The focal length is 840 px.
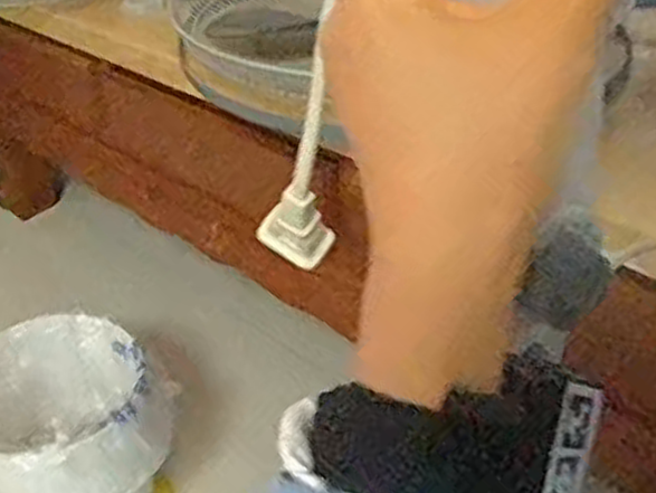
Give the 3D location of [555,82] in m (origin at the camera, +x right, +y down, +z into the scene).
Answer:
(0.056, -0.041, 0.213)

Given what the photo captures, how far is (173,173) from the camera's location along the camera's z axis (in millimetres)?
1047

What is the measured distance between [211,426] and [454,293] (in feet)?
3.068

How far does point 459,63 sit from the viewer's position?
216 mm

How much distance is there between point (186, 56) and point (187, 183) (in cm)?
21.3

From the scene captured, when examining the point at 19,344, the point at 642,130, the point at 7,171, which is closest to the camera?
the point at 642,130

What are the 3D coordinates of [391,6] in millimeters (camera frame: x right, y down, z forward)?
(17, -64, 221)

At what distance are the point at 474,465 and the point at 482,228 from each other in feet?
0.224

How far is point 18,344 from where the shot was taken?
93.8cm

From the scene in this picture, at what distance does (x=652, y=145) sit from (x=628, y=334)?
6.13 inches

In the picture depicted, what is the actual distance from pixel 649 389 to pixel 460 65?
599mm

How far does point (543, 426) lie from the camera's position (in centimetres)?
25.5

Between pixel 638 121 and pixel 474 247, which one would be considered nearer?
pixel 474 247

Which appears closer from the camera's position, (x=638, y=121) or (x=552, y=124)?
(x=552, y=124)

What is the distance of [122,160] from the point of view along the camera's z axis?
1.150 meters

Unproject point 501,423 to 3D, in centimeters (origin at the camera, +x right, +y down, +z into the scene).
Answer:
(4.7, 4.9, 25.2)

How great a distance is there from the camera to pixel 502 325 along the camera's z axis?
221mm

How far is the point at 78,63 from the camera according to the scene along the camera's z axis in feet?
3.522

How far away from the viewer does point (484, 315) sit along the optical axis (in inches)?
8.67

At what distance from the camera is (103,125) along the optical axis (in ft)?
3.708

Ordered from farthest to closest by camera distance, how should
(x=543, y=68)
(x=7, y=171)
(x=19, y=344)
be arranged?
(x=7, y=171)
(x=19, y=344)
(x=543, y=68)

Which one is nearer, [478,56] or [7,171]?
[478,56]

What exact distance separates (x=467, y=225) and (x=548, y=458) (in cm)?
8.0
